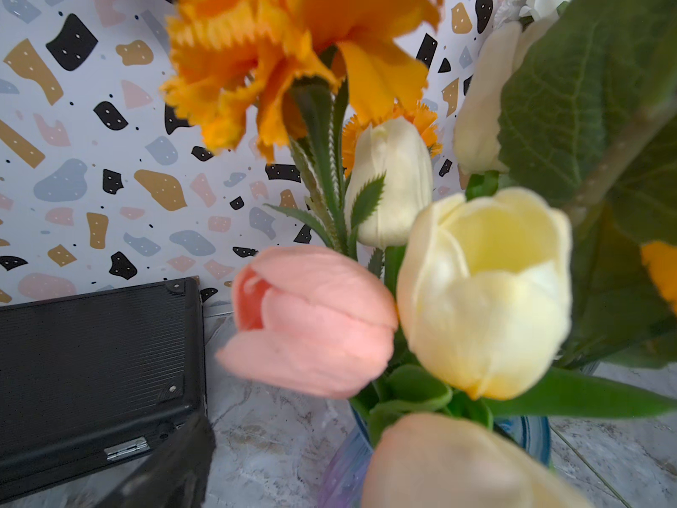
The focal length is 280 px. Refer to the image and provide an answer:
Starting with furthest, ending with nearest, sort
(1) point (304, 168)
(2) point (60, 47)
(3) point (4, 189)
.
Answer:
(3) point (4, 189), (2) point (60, 47), (1) point (304, 168)

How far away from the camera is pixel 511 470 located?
0.179 feet

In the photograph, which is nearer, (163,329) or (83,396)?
(83,396)

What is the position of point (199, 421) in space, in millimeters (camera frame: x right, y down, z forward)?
(-42, 48, 84)

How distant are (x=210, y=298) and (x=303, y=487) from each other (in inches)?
11.43

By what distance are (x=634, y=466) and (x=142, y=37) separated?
0.694 metres

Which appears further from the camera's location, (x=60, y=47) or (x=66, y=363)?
(x=66, y=363)

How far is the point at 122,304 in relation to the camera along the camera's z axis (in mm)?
379

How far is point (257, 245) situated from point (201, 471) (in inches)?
14.92

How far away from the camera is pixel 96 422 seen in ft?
0.846

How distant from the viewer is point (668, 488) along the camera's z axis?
0.313 meters

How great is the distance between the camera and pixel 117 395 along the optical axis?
28.1 cm

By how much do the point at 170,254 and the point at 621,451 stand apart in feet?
2.064

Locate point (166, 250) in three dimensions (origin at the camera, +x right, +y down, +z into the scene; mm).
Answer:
(-238, -4, 392)

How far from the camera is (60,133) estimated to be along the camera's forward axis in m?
0.290

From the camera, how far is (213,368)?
384 mm

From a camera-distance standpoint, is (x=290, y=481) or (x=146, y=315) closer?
(x=290, y=481)

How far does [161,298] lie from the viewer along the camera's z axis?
0.392 m

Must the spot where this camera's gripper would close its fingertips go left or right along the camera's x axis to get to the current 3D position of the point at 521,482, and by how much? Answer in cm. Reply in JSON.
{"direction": "right", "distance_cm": 3.5}

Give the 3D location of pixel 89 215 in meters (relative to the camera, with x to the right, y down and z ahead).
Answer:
(-0.294, -0.042, 0.335)

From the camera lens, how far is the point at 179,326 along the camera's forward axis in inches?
14.09

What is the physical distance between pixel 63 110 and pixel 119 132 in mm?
45

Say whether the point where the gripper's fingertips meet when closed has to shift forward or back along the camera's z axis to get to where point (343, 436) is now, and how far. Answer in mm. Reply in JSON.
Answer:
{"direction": "forward", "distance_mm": 235}

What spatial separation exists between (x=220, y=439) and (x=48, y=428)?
15.3cm

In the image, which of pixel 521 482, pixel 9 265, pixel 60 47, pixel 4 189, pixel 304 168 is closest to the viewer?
pixel 521 482

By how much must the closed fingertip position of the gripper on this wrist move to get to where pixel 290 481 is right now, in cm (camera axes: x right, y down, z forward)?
(-5.0, 16.8, 19.5)

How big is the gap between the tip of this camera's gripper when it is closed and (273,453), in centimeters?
27.3
